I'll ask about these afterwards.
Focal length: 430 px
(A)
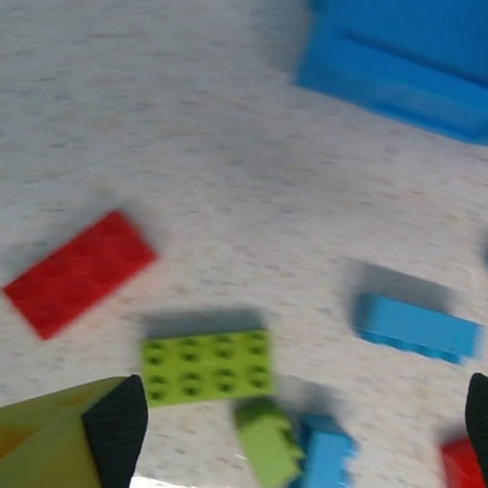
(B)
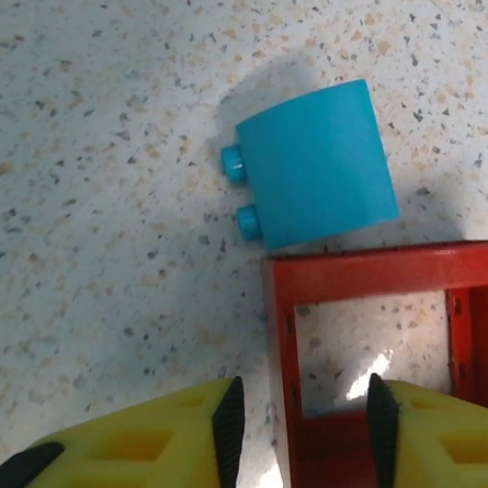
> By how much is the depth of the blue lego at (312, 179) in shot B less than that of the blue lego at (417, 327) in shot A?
4.9 in
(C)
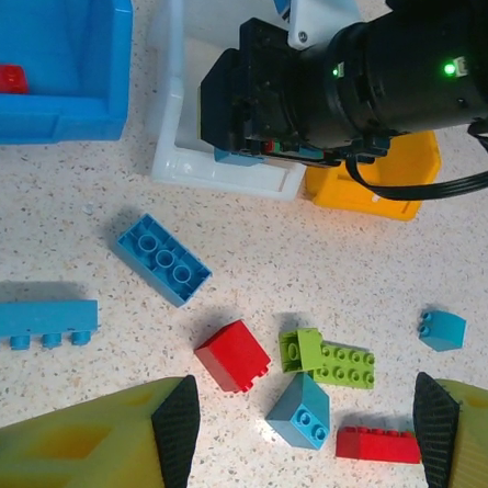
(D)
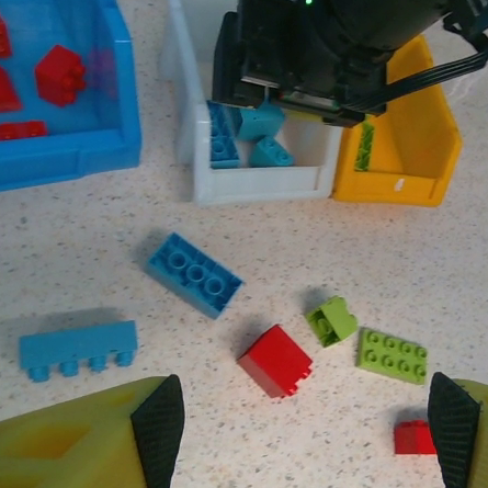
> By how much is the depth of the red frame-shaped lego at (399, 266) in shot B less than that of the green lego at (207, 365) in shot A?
4.5 in
